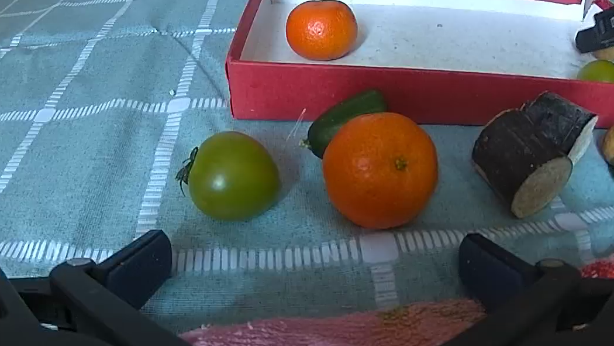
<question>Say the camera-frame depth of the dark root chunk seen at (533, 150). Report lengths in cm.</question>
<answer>Estimated at 15.6 cm.</answer>
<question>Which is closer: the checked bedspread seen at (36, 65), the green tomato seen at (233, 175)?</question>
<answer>Closer: the green tomato</answer>
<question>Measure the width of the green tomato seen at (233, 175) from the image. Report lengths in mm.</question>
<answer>That'd be about 34 mm.</answer>
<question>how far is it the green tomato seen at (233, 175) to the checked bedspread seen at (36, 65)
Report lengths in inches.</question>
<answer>The distance is about 8.9 in.</answer>
